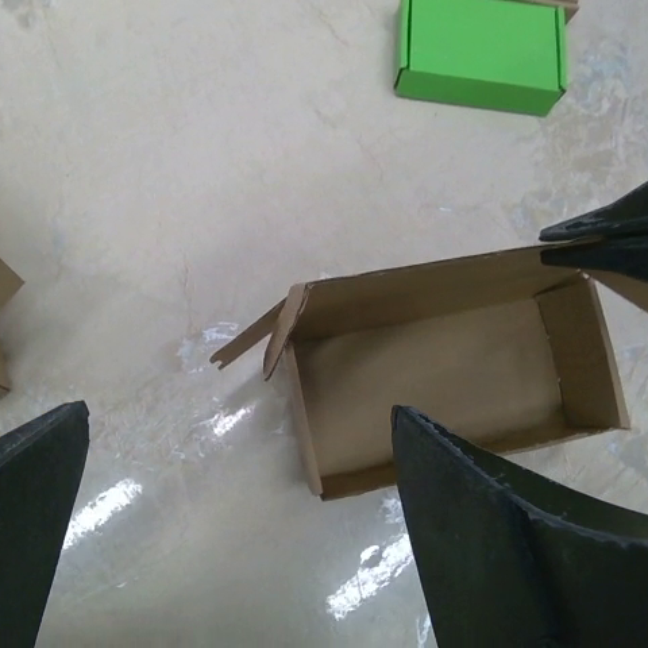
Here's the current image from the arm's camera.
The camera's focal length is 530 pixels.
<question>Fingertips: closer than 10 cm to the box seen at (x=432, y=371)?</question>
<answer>No</answer>
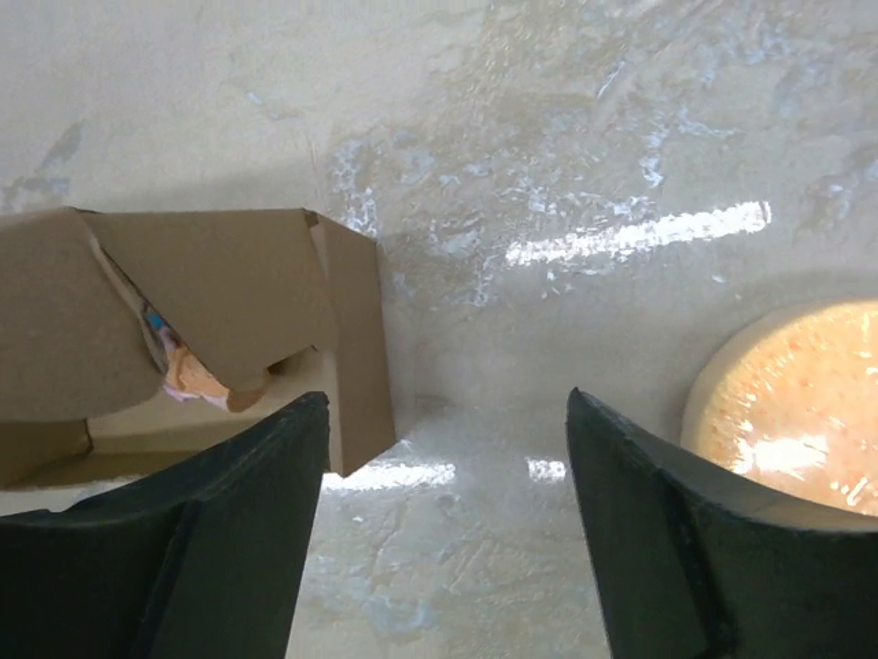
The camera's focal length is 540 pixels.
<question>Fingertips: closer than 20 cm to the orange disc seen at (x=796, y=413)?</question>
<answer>Yes</answer>
